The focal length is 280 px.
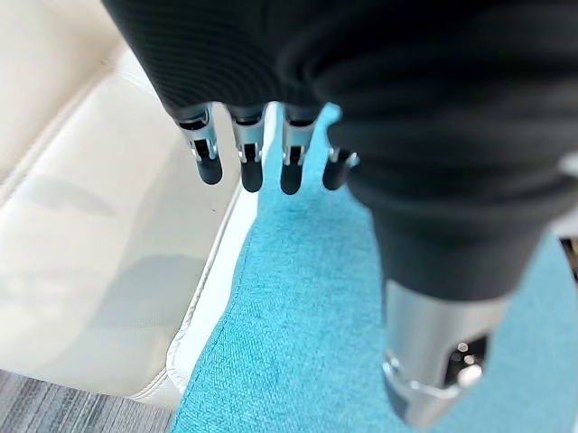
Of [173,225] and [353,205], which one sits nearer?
[353,205]

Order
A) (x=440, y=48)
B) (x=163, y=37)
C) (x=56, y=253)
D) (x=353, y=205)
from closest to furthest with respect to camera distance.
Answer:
(x=440, y=48) → (x=163, y=37) → (x=353, y=205) → (x=56, y=253)

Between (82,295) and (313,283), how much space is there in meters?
0.209

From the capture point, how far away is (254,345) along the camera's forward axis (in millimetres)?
171

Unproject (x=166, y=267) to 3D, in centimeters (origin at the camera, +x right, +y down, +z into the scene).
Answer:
(-13.3, 3.6, 29.9)

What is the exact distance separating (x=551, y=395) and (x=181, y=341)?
0.318 meters

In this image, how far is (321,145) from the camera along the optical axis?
0.729 ft

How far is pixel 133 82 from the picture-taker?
30.4cm

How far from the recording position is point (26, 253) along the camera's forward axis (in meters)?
0.225

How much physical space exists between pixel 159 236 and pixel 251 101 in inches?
10.03

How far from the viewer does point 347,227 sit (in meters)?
0.192

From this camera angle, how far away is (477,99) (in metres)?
0.042

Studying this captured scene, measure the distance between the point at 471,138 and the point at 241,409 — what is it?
0.553ft

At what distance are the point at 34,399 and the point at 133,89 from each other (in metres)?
0.567

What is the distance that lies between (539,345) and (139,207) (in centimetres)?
37.2

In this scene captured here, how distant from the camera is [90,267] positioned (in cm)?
25.3

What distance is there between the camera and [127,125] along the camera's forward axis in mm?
293

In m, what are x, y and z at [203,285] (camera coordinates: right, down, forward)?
(-0.100, 0.058, 0.315)

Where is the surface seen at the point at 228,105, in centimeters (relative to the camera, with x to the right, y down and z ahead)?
(-2.1, -4.0, 8.9)

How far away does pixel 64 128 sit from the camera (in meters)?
0.254

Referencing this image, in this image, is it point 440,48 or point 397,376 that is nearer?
point 440,48

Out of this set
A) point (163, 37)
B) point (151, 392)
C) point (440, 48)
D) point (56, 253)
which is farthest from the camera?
point (151, 392)
